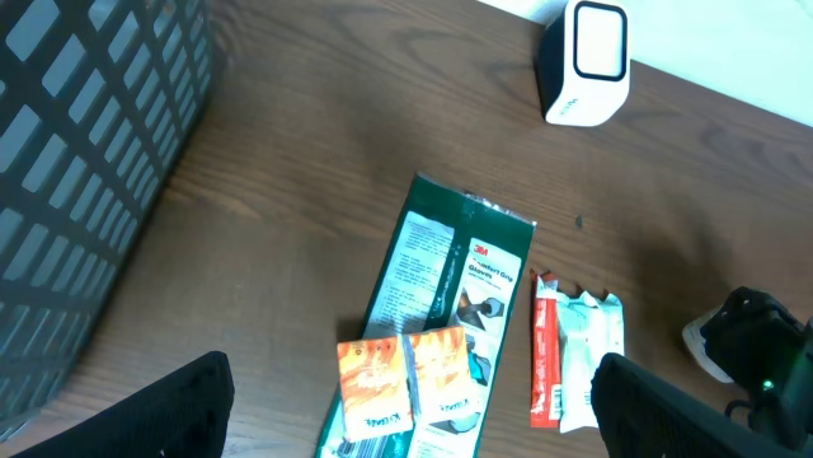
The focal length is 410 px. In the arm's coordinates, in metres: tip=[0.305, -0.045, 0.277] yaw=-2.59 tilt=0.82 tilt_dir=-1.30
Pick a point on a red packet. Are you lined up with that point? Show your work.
Red packet: pixel (546, 395)
Where the gripper would land if lowered straight down: (313, 368)
Offset right in the image ≈ 0.220 m
Offset up in the image ≈ -0.022 m
Image right, in the arm's axes = (cos(yaw), sin(yaw)) = (cos(-2.59), sin(-2.59)) = (-0.852, -0.524)
Image up, in the arm's axes = (-sin(yaw), cos(yaw)) = (0.524, -0.852)
Move = offset right × image right + offset up × image up = 0.220 × (-0.852, -0.524) + (-0.022) × (0.524, -0.852) = (-0.199, -0.097) m
Target = tip + move = (0.305, -0.045) + (-0.199, -0.097) = (0.106, -0.142) m
Length of the move = √((-0.199)² + (-0.097)²) = 0.221 m
Lined up (within 0.02 m)? 0.221 ≥ 0.02, so no
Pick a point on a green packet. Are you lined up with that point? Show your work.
Green packet: pixel (447, 284)
Where the gripper would land if lowered straight down: (313, 368)
Offset right in the image ≈ 0.121 m
Offset up in the image ≈ 0.080 m
Image right, in the arm's axes = (cos(yaw), sin(yaw)) = (cos(-2.59), sin(-2.59)) = (-0.852, -0.524)
Image up, in the arm's axes = (-sin(yaw), cos(yaw)) = (0.524, -0.852)
Move = offset right × image right + offset up × image up = 0.121 × (-0.852, -0.524) + 0.080 × (0.524, -0.852) = (-0.061, -0.132) m
Target = tip + move = (0.305, -0.045) + (-0.061, -0.132) = (0.244, -0.177) m
Length of the move = √((-0.061)² + (-0.132)²) = 0.145 m
Lined up (within 0.02 m)? 0.145 ≥ 0.02, so no
